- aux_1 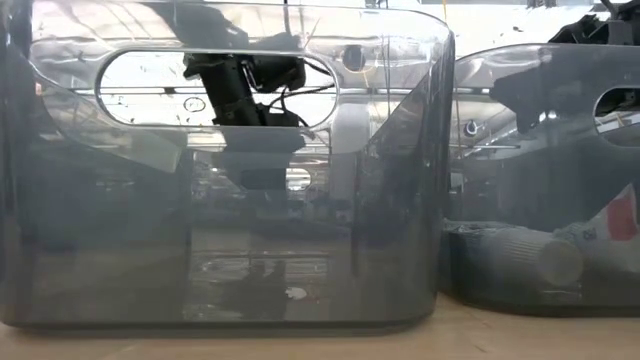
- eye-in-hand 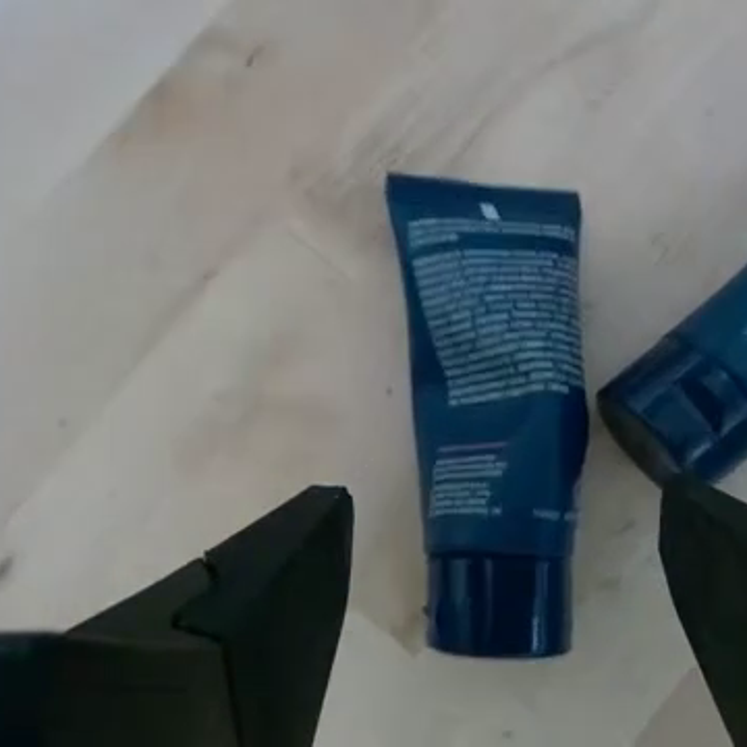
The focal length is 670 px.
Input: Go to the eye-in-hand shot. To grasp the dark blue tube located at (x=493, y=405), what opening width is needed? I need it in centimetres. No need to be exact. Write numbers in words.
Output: three centimetres
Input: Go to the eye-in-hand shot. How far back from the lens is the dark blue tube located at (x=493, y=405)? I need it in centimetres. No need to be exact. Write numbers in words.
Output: thirteen centimetres
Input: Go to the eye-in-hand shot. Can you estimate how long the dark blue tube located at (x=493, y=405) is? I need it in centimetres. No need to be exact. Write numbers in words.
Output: nine centimetres
